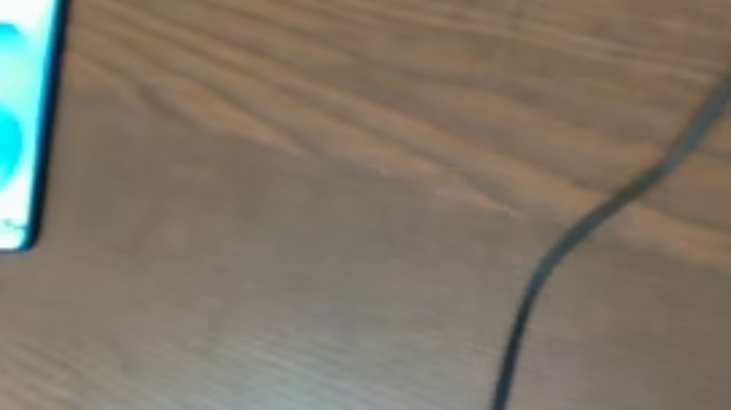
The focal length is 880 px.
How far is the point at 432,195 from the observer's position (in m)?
0.407

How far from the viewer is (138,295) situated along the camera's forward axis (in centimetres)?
43.5

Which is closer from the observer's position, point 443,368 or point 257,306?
point 443,368

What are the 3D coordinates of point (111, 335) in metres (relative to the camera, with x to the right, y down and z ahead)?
(-0.128, 0.065, 0.436)

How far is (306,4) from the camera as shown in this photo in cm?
43.6

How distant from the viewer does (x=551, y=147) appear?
0.397 meters

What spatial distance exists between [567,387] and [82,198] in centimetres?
25.5

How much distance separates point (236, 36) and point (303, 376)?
173mm

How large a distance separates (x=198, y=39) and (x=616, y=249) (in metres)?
0.229

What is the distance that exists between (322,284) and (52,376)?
150 millimetres

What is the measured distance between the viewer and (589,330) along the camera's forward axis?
0.382m

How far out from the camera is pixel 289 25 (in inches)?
17.19

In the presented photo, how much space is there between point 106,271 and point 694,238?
0.276 m

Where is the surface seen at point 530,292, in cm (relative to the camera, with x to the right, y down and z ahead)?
(7.0, 3.7, 39.1)

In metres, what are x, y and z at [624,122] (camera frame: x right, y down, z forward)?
(0.111, -0.037, 0.391)

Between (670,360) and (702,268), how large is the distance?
0.040 metres

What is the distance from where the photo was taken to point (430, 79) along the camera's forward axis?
0.415 m

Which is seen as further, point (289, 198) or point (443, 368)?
point (289, 198)

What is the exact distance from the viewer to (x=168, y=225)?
1.436ft

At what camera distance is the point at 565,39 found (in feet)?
1.319

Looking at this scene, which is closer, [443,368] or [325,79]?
[443,368]
